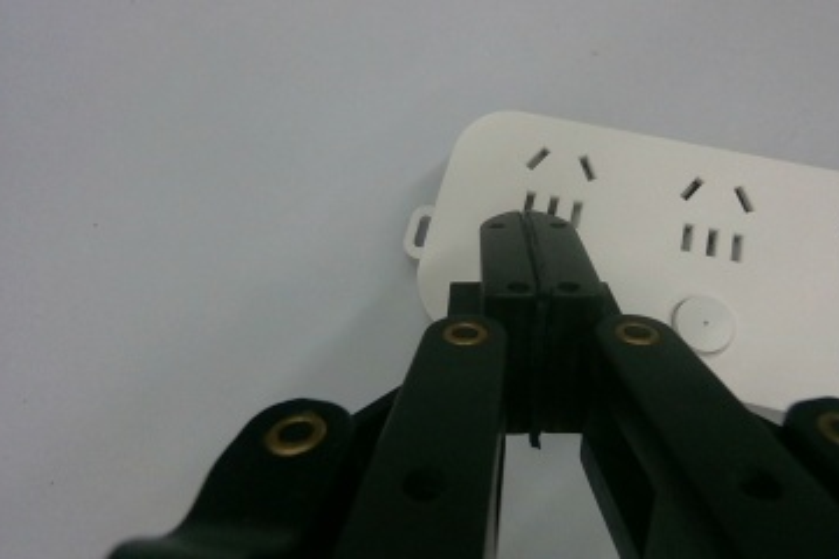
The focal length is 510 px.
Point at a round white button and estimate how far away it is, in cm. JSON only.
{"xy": [702, 317], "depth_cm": 12.5}
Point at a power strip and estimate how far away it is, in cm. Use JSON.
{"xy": [805, 266], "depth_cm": 12.8}
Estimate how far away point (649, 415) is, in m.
0.061
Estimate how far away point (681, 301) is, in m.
0.127
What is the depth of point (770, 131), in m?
0.174
